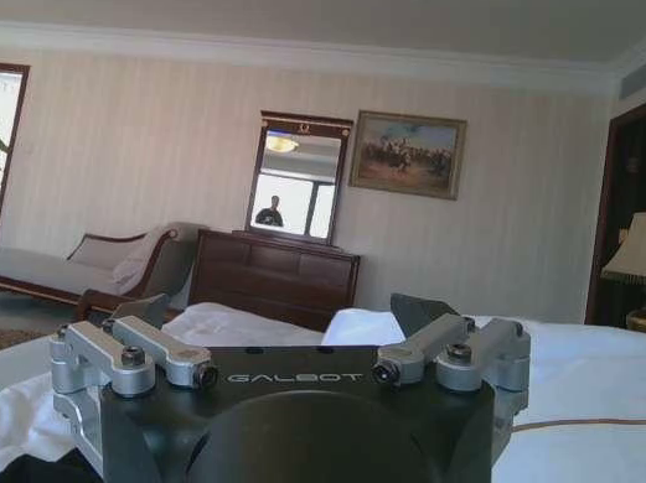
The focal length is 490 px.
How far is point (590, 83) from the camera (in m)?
3.490
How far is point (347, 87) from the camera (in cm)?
390.0
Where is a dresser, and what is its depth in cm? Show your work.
Position in the image: (275, 276)
Endpoints: (197, 262), (353, 295)
Size in the image = sqrt((353 - 197)**2 + (295 - 262)**2) = 159 px
Physical size ~ 112.5 cm
Distance from the camera = focal length * physical size / size in the image = 490 * 112.5 / 159 = 346.7 cm
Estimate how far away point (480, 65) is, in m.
3.676
